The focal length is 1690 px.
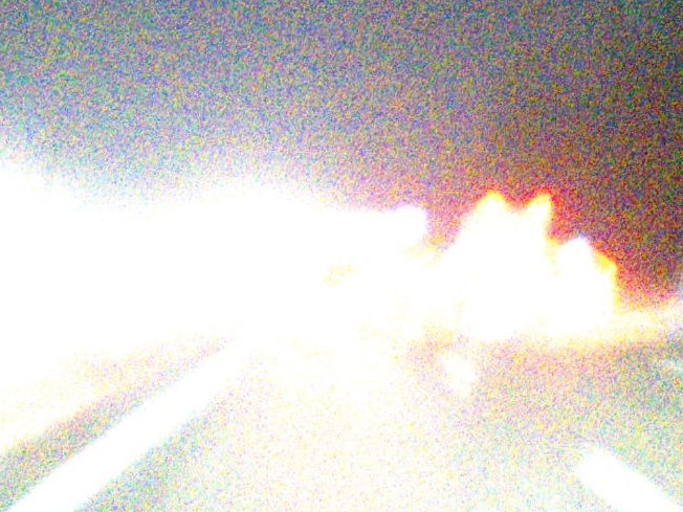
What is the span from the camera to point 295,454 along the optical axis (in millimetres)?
14220

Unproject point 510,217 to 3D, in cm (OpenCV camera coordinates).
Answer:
(735, -161, 7328)

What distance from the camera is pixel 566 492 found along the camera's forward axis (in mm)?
12009

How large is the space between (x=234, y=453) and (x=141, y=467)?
971mm

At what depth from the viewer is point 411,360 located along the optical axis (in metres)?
29.1

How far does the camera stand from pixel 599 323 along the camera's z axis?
52316mm

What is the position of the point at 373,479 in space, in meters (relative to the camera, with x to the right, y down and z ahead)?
(0.24, 1.61, 12.82)

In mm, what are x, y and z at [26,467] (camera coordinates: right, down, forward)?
(-2479, 1594, 13384)

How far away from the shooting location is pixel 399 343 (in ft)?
95.4

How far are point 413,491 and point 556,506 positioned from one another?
112 cm

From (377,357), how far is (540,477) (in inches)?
634

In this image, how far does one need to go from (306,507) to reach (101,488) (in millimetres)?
1964

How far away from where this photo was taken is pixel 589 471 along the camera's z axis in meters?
13.5

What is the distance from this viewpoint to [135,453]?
14.5m

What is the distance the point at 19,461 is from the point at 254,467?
1.92m

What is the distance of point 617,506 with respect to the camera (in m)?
11.9

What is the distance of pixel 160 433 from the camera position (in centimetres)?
1649

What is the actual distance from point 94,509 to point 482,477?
3.29 metres
